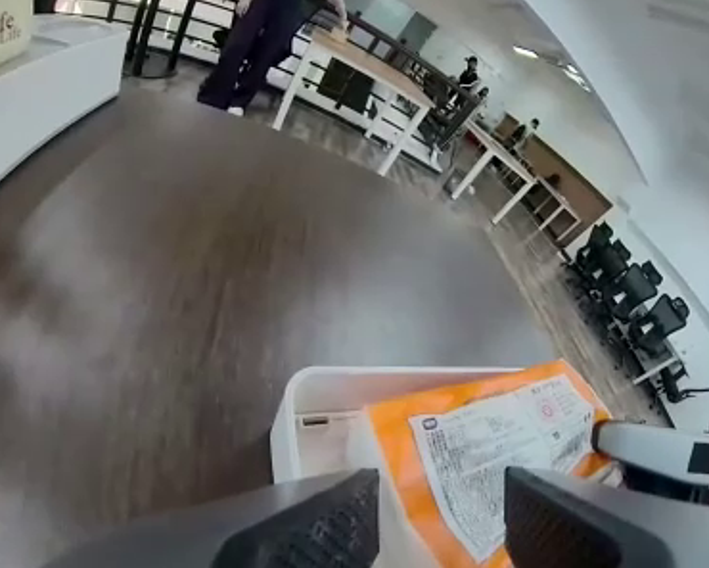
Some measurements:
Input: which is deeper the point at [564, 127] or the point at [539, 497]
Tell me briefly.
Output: The point at [564, 127], by depth.
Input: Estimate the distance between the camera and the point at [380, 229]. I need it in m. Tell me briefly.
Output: Somewhere near 0.38 m.
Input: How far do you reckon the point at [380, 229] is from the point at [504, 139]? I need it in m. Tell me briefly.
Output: Approximately 6.08 m.
